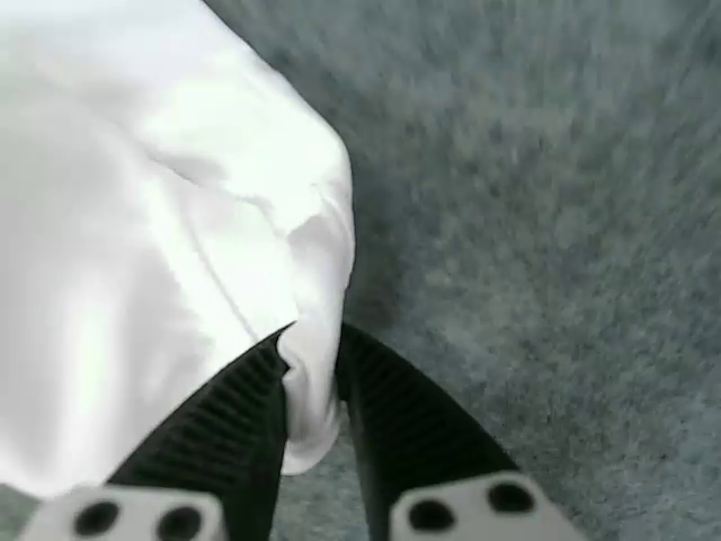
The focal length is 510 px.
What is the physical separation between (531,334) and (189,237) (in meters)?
0.12

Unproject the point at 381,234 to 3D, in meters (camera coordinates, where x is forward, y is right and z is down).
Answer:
(0.166, 0.009, -0.009)

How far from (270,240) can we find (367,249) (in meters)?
0.04

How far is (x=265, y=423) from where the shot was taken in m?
0.10

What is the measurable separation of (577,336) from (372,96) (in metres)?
0.11

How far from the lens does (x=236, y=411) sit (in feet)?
0.32

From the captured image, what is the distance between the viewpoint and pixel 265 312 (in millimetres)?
149

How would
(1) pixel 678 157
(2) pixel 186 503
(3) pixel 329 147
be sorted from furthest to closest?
(1) pixel 678 157 → (3) pixel 329 147 → (2) pixel 186 503

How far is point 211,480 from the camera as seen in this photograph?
0.08 metres

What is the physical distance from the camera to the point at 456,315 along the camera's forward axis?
17.6 cm

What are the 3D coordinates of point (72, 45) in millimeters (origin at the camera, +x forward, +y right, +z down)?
(135, -74, -57)

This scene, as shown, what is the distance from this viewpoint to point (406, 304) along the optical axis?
175mm

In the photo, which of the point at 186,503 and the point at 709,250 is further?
the point at 709,250

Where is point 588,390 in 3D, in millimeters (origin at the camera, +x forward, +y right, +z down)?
(187, 85, 46)

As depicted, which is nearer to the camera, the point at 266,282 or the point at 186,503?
the point at 186,503

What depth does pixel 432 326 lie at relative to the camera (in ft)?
0.58

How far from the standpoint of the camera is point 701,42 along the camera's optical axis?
0.14m

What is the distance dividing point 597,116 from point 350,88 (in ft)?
0.24

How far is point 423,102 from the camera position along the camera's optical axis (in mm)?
152

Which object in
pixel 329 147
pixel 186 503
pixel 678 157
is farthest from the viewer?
pixel 678 157

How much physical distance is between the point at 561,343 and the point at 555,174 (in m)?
0.06

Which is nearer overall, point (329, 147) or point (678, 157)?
point (329, 147)
